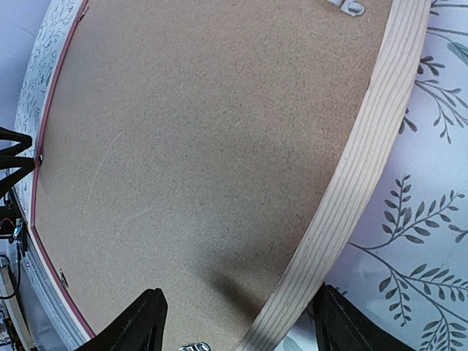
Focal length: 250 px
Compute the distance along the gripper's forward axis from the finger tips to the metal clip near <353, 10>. 4.7 centimetres
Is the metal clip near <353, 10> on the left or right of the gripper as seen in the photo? right
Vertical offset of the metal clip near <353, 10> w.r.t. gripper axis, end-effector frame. 11.7 centimetres up
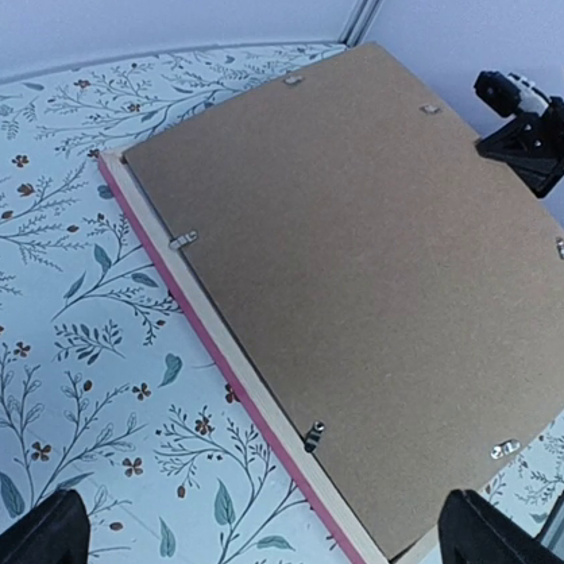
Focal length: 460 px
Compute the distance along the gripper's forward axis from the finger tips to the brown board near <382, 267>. 26.0 centimetres
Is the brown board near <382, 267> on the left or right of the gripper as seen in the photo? right
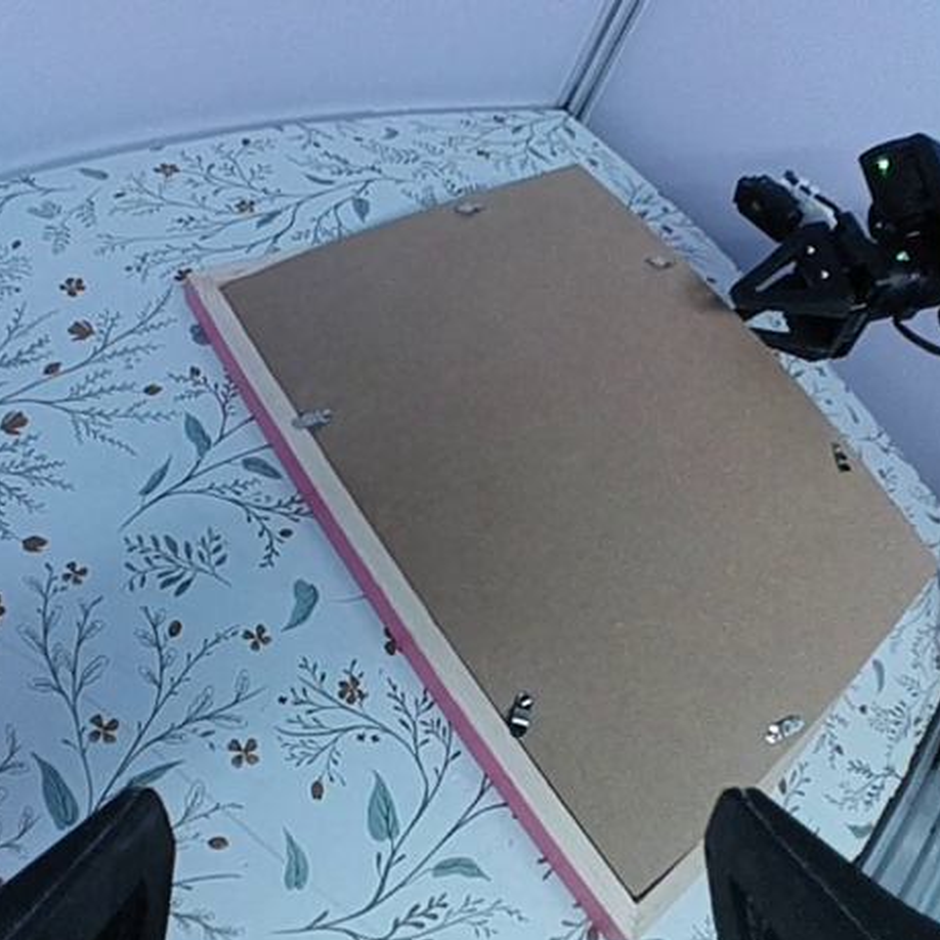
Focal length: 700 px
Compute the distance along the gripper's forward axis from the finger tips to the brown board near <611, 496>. 27.0 centimetres
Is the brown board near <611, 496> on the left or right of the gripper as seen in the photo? right
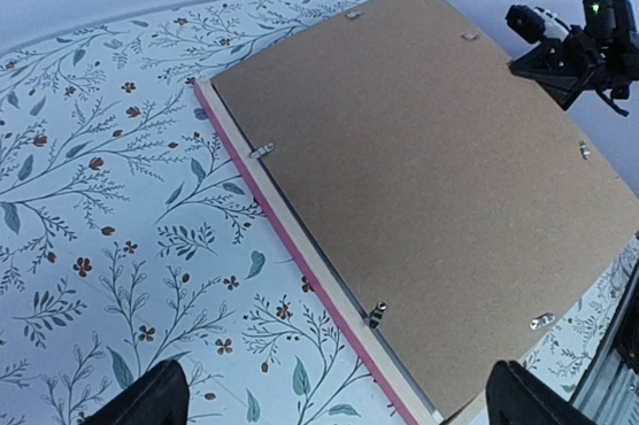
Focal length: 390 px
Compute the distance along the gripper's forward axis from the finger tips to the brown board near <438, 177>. 25.7 centimetres
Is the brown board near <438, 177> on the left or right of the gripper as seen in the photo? right
